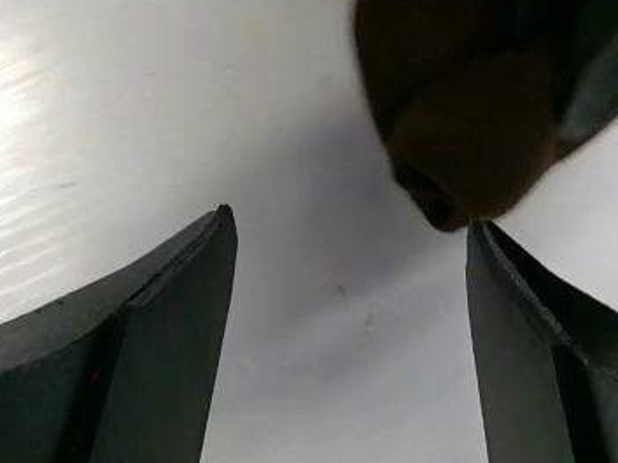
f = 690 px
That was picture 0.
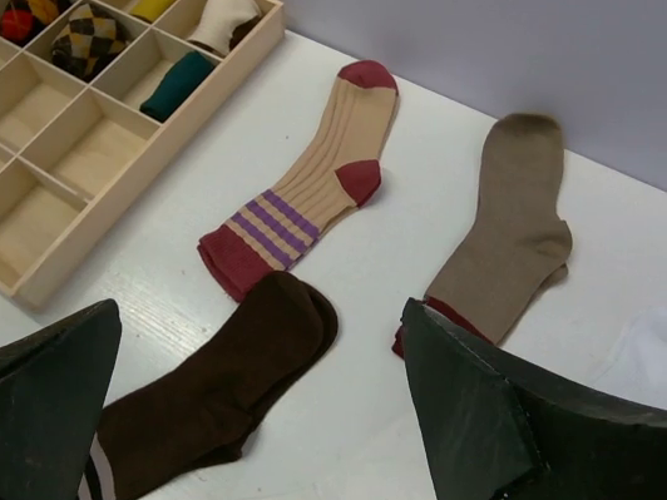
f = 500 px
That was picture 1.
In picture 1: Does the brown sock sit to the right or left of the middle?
left

